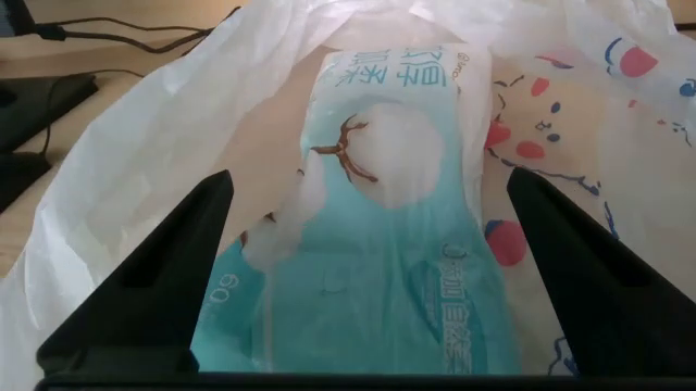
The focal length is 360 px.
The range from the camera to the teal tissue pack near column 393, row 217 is 11.9 cm.
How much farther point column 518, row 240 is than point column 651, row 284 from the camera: 10.4 cm.
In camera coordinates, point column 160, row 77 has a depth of 16.6 cm.
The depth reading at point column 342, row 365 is 9.9 cm.
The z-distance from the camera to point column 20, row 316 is 10.5 cm.
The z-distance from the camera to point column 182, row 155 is 18.2 cm.
